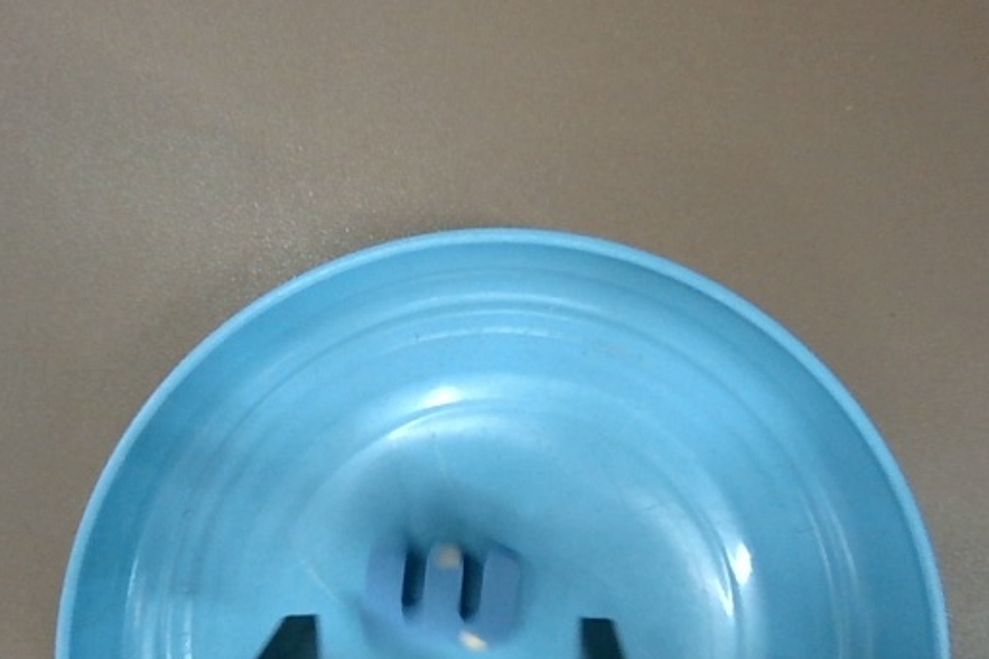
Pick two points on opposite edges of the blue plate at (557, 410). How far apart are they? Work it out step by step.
True size ≈ 18.8 cm
Edges: (78, 542), (928, 542)
Apparent size = 928 − 78 = 850 px
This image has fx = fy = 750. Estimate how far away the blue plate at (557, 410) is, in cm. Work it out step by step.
Distance = focal length × true size / apparent size = 750 × 18.8 / 850 = 16.6 cm
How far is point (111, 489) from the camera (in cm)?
16.4
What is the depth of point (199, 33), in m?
0.189
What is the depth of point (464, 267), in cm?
17.0
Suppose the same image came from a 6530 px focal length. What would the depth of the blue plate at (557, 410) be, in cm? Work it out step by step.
Distance = focal length × true size / apparent size = 6530 × 18.8 / 850 = 144.4 cm
